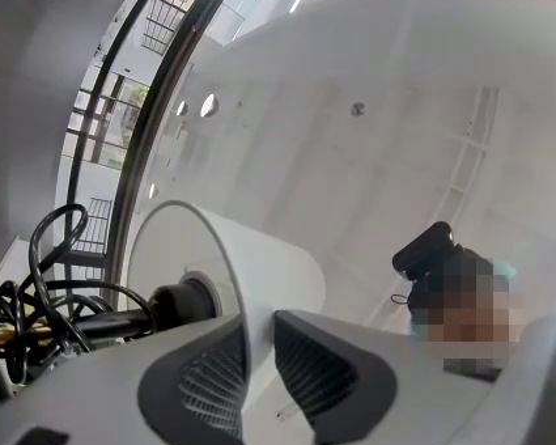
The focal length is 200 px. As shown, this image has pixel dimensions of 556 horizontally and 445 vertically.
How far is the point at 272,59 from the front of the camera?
10.997 ft

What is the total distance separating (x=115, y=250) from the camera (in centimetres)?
65.8

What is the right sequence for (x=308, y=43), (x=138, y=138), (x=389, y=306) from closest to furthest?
(x=138, y=138) < (x=389, y=306) < (x=308, y=43)

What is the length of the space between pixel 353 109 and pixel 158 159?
233.58 inches

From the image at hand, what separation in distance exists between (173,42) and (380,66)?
306.6 cm

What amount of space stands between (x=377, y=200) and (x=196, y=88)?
224.35 inches

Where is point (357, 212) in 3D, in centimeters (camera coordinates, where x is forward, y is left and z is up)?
(261.1, -107.6, 12.9)

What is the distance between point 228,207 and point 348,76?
11.152 feet

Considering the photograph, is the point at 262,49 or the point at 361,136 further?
the point at 262,49

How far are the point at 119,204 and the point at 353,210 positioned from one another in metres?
2.623

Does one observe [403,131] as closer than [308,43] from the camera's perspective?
Yes

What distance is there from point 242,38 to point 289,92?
2454 millimetres

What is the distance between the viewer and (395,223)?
2.277 m

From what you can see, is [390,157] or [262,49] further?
[262,49]

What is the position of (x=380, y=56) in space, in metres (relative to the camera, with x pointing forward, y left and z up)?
(2.257, -1.577, 2.390)

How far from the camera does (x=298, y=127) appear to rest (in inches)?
128.07

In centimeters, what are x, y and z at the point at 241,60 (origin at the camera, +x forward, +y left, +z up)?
(399.8, 79.5, 402.7)

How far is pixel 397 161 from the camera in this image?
2.321m

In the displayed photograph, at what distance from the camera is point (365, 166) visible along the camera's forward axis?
8.495 ft

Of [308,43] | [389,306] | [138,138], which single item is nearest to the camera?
[138,138]

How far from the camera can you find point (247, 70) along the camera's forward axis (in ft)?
12.692

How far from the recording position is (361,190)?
260.6 centimetres

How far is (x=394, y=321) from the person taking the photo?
208.4 cm
